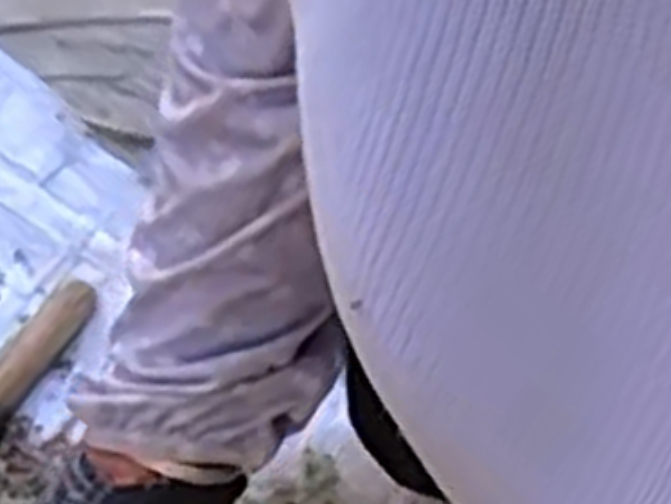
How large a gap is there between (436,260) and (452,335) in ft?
0.05

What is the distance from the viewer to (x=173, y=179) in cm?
49.2

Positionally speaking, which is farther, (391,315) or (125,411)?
(125,411)

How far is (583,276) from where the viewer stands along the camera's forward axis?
27.8 cm

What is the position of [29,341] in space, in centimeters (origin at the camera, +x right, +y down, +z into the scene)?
(-16.0, 4.7, 76.1)

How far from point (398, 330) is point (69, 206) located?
0.57m

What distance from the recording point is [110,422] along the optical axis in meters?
0.51

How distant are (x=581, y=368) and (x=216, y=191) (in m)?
0.22

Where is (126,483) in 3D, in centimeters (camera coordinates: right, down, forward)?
(-7.4, 8.2, 51.5)

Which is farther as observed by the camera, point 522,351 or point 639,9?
point 522,351

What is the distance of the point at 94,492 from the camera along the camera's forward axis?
516 mm

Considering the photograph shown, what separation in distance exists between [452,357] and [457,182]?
0.04m

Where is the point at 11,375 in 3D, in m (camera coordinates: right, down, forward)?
(-0.167, 0.064, 0.754)

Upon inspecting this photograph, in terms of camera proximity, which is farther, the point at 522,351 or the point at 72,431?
the point at 72,431

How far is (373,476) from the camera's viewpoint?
2.357 ft

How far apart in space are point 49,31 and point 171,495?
1112 mm

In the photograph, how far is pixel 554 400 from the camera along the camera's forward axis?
29.1 centimetres

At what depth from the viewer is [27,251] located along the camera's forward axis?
31.74 inches

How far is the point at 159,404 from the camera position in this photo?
0.51 metres

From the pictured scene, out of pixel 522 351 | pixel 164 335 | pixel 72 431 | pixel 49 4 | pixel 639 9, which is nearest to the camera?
pixel 639 9

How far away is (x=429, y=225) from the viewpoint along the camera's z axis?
0.30 metres

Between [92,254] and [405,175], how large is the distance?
519mm

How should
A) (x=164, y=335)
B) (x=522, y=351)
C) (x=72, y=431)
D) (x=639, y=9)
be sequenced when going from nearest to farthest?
1. (x=639, y=9)
2. (x=522, y=351)
3. (x=164, y=335)
4. (x=72, y=431)
